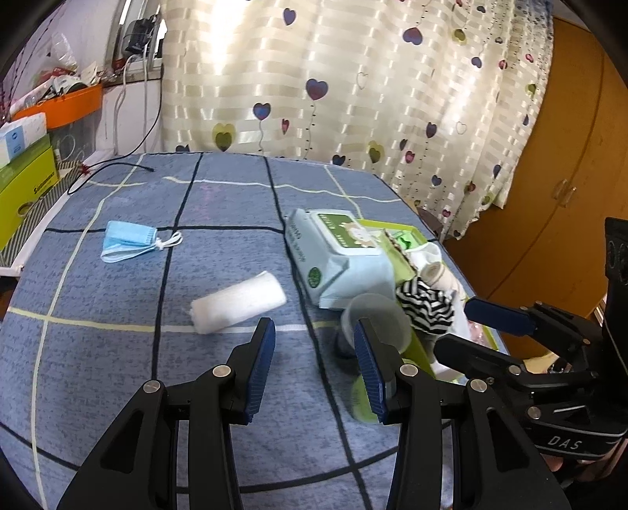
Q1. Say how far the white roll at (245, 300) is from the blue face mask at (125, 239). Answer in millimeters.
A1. about 176 mm

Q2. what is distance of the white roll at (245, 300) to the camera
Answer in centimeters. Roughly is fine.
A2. about 23 cm

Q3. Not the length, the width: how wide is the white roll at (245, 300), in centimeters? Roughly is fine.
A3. about 4 cm

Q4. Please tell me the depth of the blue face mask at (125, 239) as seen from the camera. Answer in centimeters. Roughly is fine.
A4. about 23 cm

